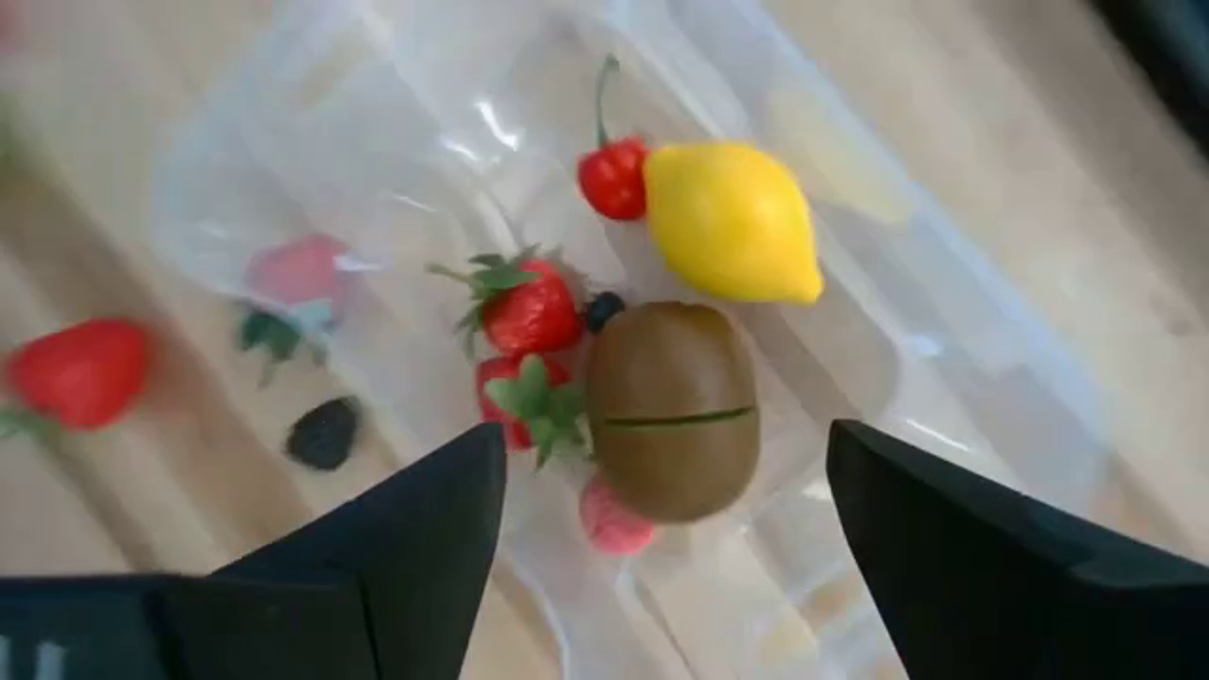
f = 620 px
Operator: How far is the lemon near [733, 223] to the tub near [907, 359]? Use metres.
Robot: ~0.084 metres
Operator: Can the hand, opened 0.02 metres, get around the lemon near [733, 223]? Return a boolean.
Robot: False
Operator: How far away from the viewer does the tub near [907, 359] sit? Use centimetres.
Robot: ~20.5 centimetres
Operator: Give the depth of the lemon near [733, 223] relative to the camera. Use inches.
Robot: ~6.7 inches
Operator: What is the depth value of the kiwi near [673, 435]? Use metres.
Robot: ~0.165 metres
